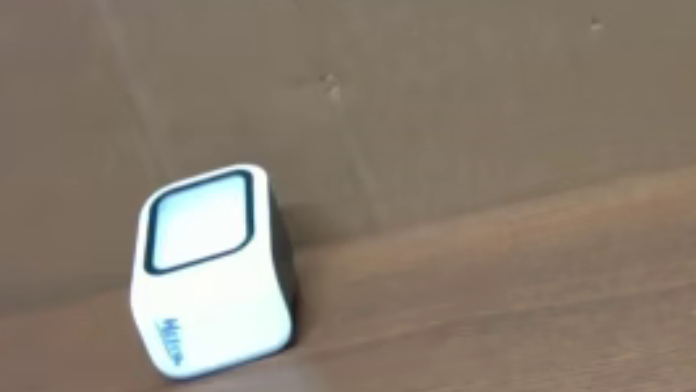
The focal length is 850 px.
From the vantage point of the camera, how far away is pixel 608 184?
0.61m

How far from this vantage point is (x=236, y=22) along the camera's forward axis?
2.071 ft

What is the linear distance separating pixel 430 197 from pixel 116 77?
248 mm

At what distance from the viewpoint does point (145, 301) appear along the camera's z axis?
54.2 cm

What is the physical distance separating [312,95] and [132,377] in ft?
0.76

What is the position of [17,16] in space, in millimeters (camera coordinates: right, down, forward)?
(-233, -128, 667)

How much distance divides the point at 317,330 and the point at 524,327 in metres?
0.14

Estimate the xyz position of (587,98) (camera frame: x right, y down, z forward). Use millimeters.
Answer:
(173, -71, 594)

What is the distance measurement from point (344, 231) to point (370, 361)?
0.19 meters

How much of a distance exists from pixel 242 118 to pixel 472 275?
221 millimetres

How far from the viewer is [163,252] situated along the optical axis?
56.8 centimetres

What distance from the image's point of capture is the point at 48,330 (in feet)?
2.31

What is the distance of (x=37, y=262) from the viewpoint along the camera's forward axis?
753mm

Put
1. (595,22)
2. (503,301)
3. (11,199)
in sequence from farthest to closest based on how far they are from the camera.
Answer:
(11,199), (595,22), (503,301)

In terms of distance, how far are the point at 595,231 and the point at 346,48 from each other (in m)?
0.22

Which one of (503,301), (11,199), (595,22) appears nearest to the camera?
(503,301)

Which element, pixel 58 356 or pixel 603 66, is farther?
pixel 58 356

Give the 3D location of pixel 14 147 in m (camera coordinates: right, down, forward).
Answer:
(-0.252, -0.036, 0.712)

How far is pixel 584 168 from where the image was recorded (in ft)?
2.02

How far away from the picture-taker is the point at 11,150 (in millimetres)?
714

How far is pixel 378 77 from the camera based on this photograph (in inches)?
24.55

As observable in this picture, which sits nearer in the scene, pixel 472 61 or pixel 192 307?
pixel 192 307
